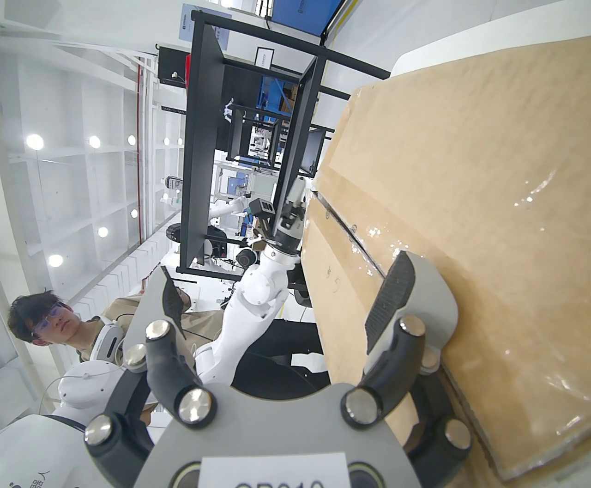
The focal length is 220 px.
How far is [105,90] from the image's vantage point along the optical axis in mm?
3377

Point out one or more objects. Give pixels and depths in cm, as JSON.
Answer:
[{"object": "faint scrawl", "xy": [329, 271], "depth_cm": 24.0}, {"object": "box", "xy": [462, 184], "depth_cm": 10.2}]

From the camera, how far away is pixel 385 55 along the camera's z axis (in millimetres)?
1574

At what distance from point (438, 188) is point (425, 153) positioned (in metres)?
0.026

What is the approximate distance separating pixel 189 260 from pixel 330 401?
2.837 feet

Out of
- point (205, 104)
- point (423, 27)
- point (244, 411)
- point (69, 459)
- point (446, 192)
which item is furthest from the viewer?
point (423, 27)

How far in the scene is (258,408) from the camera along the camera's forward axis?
0.062m

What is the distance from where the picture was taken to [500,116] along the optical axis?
8.8cm

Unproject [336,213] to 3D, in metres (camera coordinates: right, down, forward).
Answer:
(0.055, -0.037, 0.238)

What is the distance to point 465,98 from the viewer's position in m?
0.104

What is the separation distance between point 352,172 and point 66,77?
446.3 cm

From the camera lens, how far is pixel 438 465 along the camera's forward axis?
2.41 inches

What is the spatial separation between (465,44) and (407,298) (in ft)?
1.429

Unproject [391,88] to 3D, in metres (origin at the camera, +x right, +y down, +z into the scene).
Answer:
(0.086, -0.128, 0.167)

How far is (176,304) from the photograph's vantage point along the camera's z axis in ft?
0.325

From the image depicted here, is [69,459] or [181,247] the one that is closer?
[69,459]

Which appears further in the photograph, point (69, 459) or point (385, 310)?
point (69, 459)

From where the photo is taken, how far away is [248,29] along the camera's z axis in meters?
0.551
